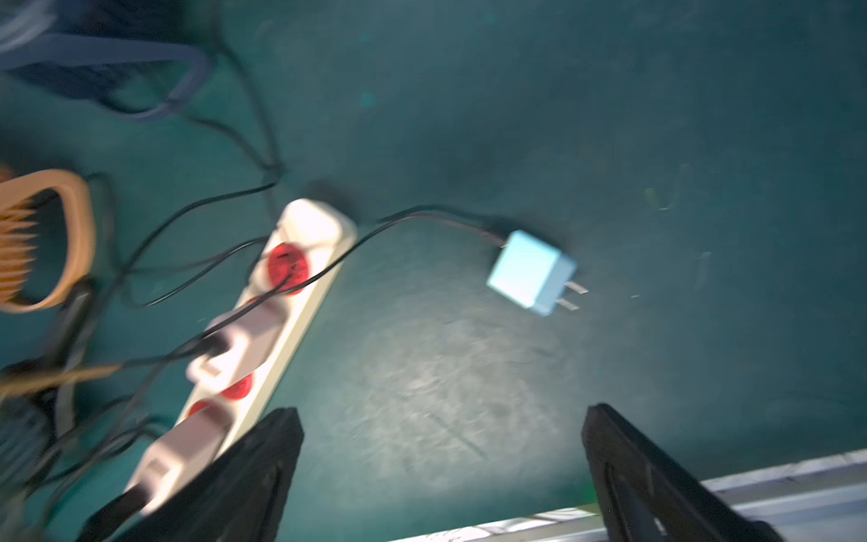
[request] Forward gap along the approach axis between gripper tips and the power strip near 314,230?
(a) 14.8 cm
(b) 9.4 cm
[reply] a
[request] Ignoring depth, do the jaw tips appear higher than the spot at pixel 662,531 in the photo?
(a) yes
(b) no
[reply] a
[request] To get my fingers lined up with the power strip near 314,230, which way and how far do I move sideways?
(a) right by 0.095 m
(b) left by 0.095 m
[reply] b
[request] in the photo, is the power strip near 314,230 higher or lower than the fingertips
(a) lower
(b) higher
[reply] b
